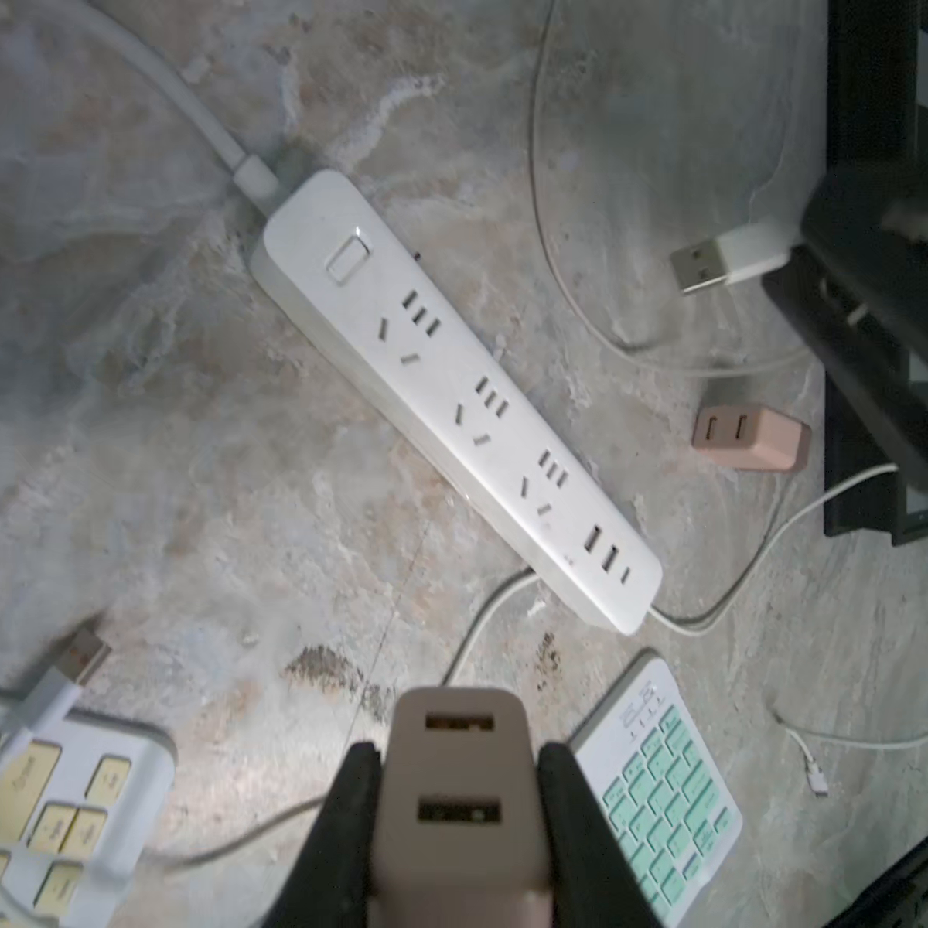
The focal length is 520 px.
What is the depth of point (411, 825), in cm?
7.0
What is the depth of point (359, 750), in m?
0.090
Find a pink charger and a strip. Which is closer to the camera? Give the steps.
Pink charger: at (458, 844), depth ≈ 6.8 cm
Strip: at (458, 400), depth ≈ 19.8 cm
Comparison: 6.8 < 19.8
Answer: pink charger
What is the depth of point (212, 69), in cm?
18.0
